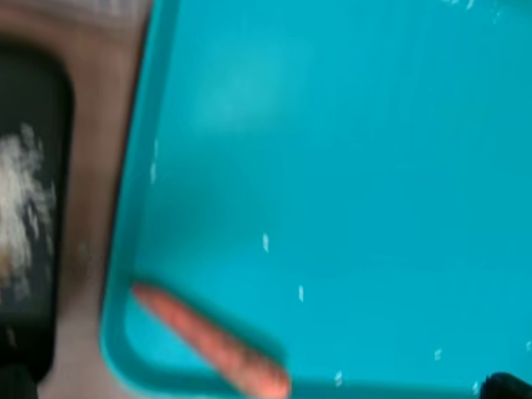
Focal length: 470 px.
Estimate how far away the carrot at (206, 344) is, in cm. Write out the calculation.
Actual size ≈ 11.5 cm
Opposite edges: (137, 299), (287, 396)
Size in pixels = √((287 − 137)² + (396 − 299)²) = 179 px
Depth = focal length × actual size ÷ size in pixels = 470 × 11.5 ÷ 179 = 30.2 cm
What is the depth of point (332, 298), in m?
0.320
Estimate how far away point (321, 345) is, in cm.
32.8
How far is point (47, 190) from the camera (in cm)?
25.9
